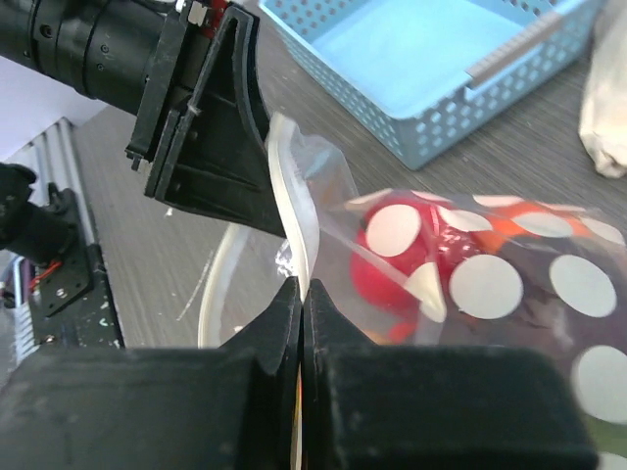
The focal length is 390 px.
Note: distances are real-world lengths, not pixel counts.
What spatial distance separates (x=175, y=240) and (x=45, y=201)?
0.930ft

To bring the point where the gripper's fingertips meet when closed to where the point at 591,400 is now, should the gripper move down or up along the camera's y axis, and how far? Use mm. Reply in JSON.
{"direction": "down", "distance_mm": 42}

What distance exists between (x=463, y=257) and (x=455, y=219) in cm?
2.2

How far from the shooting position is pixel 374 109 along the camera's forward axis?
0.33m

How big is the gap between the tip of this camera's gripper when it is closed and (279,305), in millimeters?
40

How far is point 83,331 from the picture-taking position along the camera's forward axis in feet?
1.38

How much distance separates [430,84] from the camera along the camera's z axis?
0.40m

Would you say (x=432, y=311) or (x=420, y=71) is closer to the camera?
(x=432, y=311)

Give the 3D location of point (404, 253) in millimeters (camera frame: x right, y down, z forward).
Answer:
(47, 7, 188)

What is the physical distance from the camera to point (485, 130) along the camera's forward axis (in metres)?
0.35

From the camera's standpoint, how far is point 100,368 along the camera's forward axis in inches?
1.31

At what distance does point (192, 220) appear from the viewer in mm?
440

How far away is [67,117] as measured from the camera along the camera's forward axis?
687 mm

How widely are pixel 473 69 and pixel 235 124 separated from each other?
19.7cm

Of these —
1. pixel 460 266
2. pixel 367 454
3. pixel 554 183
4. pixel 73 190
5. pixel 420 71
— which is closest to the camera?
pixel 367 454

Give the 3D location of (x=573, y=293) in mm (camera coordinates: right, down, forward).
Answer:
(110, 22, 157)

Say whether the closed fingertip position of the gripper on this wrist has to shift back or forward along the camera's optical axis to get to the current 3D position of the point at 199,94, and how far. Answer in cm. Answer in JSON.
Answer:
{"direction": "forward", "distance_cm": 2.7}

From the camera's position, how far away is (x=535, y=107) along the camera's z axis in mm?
348

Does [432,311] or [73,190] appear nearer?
[432,311]

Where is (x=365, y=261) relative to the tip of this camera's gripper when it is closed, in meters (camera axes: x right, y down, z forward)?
(0.030, -0.007, 0.039)

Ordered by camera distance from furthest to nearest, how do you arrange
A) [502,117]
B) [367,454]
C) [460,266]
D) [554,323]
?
[502,117] → [460,266] → [554,323] → [367,454]

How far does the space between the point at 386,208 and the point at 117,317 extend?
0.34m

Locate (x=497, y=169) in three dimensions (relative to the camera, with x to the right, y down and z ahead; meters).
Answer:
(0.164, -0.060, 0.332)

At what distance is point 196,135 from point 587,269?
18.9cm

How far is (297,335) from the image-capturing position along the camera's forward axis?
9.1 centimetres

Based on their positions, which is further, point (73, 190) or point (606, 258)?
point (73, 190)

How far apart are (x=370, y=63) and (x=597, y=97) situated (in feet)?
0.76
